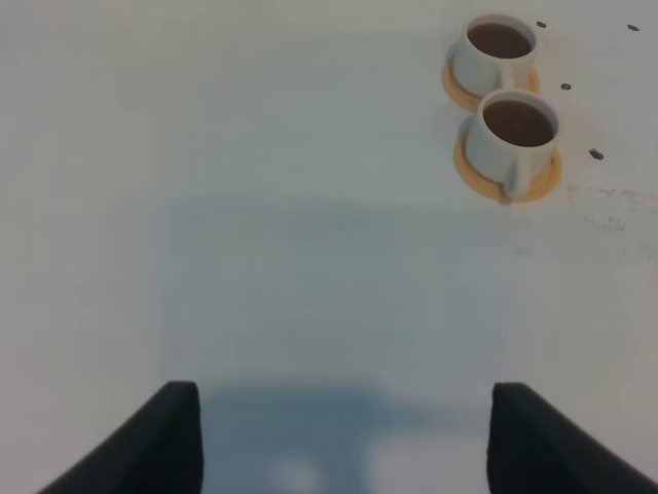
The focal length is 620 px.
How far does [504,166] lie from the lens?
1.295 ft

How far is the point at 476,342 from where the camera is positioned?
0.36 meters

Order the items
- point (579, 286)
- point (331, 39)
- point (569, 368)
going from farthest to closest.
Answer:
point (331, 39)
point (579, 286)
point (569, 368)

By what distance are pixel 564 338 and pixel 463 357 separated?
0.06m

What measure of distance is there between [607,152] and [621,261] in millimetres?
91

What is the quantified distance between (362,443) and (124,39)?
0.34m

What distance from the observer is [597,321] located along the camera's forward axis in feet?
1.21

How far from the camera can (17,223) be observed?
38.7 centimetres

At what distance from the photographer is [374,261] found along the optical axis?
0.38 m

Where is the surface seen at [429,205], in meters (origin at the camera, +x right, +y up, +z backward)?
(0.066, 0.025, -0.408)

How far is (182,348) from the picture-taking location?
0.35 metres

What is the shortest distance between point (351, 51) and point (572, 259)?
22.6 cm

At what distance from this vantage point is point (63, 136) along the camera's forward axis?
0.42 meters

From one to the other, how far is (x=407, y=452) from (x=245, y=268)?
14.0 cm

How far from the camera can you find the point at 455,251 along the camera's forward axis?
390mm

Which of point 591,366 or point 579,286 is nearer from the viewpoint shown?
point 591,366

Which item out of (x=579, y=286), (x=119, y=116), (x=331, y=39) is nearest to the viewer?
(x=579, y=286)

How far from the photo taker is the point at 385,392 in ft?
1.11

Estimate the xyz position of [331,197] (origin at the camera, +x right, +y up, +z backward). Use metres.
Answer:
(0.003, 0.030, -0.408)

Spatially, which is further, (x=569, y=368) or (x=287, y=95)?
(x=287, y=95)

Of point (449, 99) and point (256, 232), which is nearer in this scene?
point (256, 232)

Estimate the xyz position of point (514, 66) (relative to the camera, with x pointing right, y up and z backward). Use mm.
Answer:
(128, 121, -431)

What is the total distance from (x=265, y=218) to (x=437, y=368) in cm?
14.0
